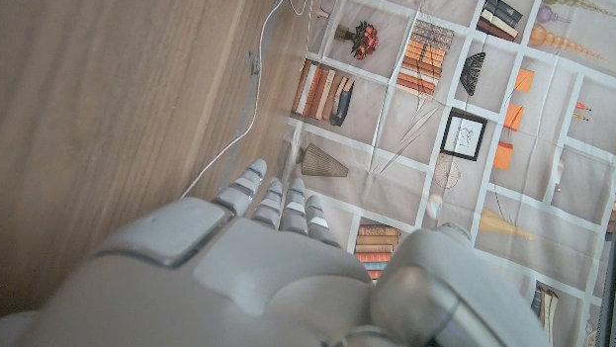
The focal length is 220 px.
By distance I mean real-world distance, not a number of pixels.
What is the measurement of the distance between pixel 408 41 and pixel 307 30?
27.5 centimetres

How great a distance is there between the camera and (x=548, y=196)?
0.541 m

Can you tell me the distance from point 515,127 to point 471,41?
0.237 meters

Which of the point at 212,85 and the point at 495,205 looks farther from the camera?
the point at 495,205

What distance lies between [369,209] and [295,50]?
0.373 metres

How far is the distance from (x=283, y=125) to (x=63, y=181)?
0.432 meters

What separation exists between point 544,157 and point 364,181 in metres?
0.463

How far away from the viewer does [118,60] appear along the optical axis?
0.114 meters

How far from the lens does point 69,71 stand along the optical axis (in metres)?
0.096

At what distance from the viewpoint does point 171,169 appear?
17.2 cm

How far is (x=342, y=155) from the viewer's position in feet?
1.840

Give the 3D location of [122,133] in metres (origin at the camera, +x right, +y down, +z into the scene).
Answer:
(-0.103, -0.020, 0.125)

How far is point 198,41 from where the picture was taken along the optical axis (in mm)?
168

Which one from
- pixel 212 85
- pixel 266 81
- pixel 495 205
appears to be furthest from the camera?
pixel 495 205

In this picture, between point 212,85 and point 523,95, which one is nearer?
point 212,85

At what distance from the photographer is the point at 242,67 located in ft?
0.818

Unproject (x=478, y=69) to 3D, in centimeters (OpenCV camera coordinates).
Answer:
(44.4, -24.9, 57.4)

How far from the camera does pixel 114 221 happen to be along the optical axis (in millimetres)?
132

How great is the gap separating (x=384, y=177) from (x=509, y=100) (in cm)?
37.6

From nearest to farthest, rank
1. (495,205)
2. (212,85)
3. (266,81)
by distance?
(212,85), (266,81), (495,205)

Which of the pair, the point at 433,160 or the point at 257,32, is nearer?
the point at 257,32

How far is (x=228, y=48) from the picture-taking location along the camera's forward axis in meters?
0.212

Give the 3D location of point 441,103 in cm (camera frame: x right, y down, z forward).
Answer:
(34.5, -16.7, 56.8)
